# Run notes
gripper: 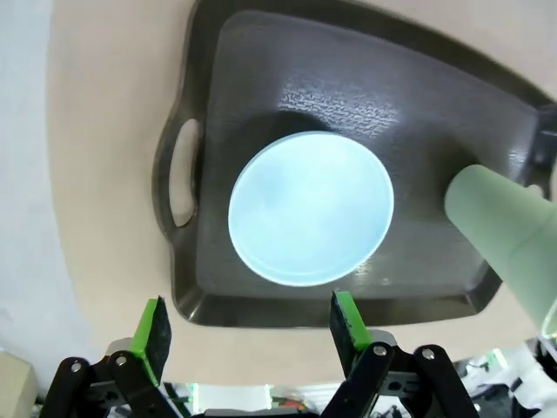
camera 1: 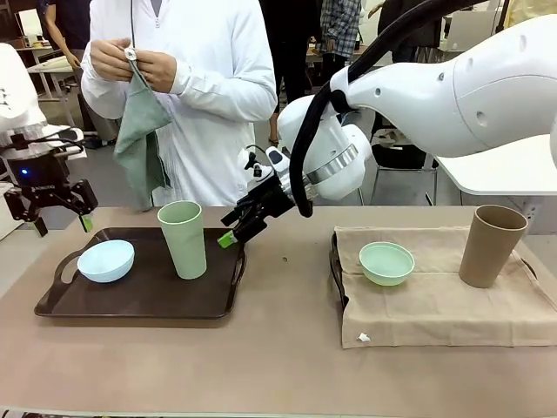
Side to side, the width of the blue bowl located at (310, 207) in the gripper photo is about 11.4cm.
